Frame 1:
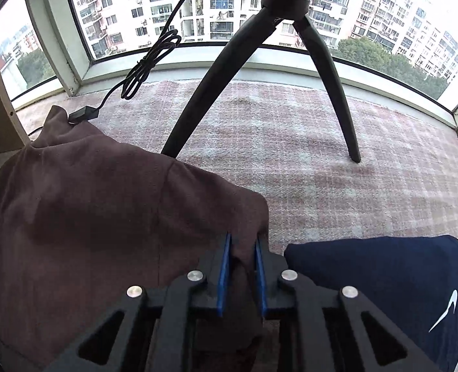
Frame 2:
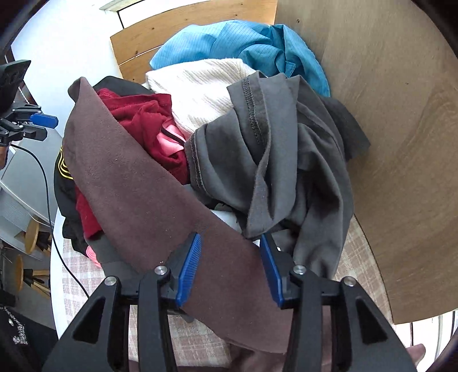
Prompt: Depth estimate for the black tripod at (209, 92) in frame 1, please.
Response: 0.140 m

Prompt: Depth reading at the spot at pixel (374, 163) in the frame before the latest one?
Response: 0.208 m

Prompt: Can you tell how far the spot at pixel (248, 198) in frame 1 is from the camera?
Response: 0.137 m

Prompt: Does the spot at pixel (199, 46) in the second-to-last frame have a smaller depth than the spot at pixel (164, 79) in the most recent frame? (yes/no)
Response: no

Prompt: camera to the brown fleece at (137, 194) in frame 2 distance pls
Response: 0.121 m

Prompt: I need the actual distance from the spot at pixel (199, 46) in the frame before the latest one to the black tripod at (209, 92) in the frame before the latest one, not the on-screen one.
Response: 0.228 m

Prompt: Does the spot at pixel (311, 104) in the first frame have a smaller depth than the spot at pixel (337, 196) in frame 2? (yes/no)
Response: no

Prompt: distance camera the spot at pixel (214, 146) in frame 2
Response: 0.142 m

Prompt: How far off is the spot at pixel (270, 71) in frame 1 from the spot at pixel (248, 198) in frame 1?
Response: 0.238 m

